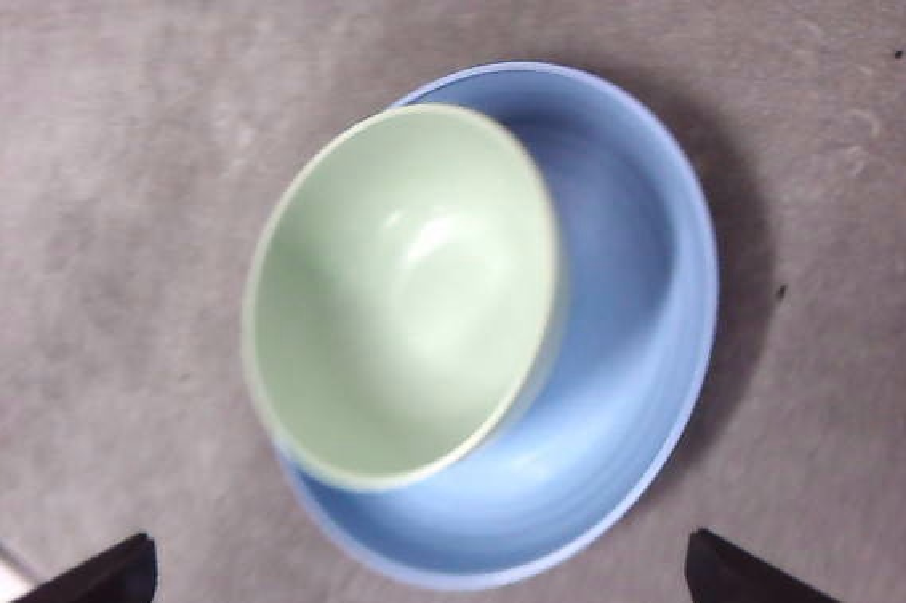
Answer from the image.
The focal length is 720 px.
How far is the blue plate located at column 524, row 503 laterally from where the fingertips are? Tell me briefly. I'd say 1.5 inches to the right.
How far is the bowl located at column 402, row 299 laterally from where the fingertips are? Tell me briefly. I'd say 0.3 inches to the left.
How far forward until the jaws are level with the bowl located at column 402, row 299? Tell me briefly. Roughly 8.2 inches.
How much further along its pointing direction must the tool tip go to reach the level of the blue plate? Tell me briefly. 5.3 inches.
